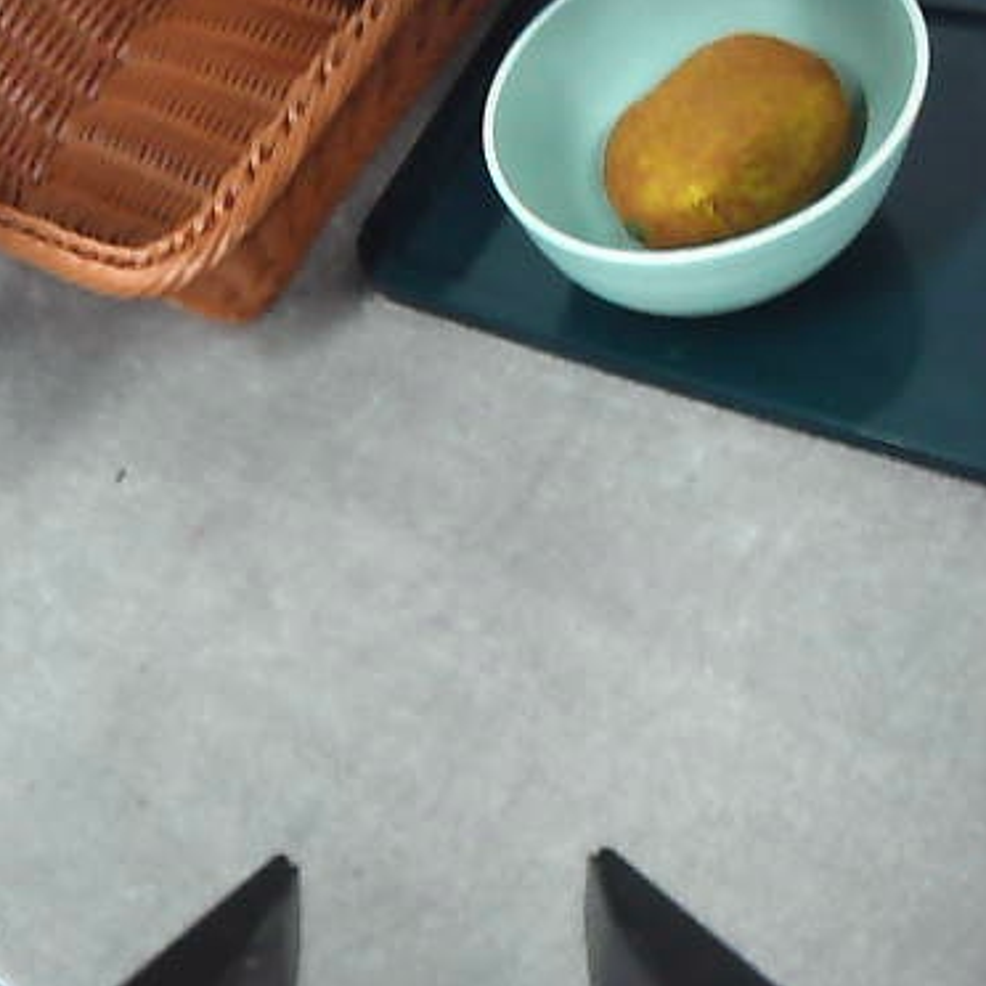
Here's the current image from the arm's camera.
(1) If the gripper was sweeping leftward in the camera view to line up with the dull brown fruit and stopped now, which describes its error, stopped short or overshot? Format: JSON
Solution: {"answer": "overshot"}
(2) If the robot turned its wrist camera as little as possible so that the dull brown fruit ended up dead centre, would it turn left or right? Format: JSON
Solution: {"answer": "right"}
